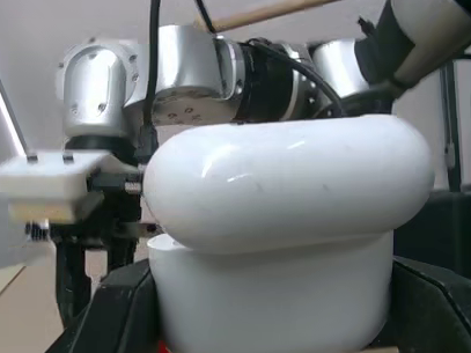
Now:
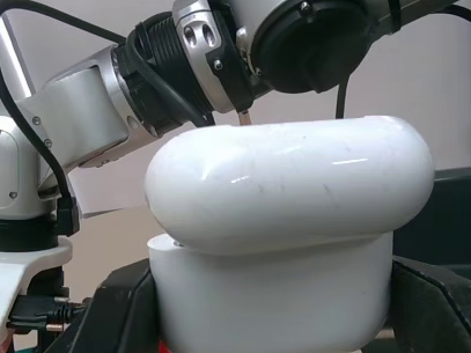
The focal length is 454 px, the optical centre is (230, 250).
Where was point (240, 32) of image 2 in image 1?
moved
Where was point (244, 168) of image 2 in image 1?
moved
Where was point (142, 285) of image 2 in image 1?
on the gripper
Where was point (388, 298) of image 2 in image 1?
on the gripper
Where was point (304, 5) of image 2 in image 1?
moved
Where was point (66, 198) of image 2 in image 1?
moved
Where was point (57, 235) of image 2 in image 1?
moved
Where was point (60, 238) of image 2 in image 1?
moved
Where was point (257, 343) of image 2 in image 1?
moved
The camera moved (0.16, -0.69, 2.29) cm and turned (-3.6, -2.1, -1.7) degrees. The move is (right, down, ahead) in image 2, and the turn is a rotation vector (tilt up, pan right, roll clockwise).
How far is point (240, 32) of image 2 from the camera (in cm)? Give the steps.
Same point in image 1: it moved, so can't triangulate
Estimated depth ~ 23.0 cm
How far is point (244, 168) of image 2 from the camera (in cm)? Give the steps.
Same point in image 1: it moved, so can't triangulate
Estimated depth ~ 7.1 cm
